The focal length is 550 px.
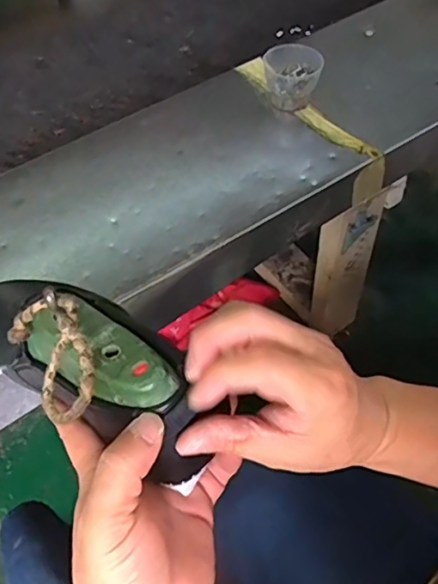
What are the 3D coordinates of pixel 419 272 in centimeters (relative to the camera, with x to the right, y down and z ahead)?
(49.6, -4.8, 135.8)

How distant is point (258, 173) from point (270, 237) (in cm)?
7.1

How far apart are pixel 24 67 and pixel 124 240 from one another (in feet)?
1.31

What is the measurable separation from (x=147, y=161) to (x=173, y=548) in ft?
1.30

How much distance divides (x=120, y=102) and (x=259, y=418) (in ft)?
1.76

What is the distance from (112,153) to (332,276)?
530 millimetres

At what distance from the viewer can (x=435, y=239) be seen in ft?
4.53

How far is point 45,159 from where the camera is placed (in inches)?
23.55

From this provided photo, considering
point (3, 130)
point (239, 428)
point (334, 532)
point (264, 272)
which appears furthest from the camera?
point (264, 272)

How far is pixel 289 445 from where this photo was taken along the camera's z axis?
0.972ft

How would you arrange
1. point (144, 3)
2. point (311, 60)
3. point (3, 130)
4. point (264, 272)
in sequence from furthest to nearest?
point (264, 272)
point (144, 3)
point (3, 130)
point (311, 60)

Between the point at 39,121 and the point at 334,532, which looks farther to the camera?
the point at 39,121

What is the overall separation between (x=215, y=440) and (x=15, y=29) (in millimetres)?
807

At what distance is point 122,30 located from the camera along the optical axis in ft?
2.62

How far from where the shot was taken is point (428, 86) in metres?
0.63

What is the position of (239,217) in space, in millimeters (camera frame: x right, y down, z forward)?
(20, -72, 530)

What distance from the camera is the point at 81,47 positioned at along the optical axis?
78.6 centimetres

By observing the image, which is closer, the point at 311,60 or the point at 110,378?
the point at 110,378

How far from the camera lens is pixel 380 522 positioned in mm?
535

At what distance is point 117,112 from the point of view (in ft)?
2.29

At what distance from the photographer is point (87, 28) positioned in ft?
2.67

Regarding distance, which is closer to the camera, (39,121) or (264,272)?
(39,121)

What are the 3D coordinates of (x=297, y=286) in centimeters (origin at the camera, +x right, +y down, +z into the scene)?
(17.1, -1.2, 119.7)
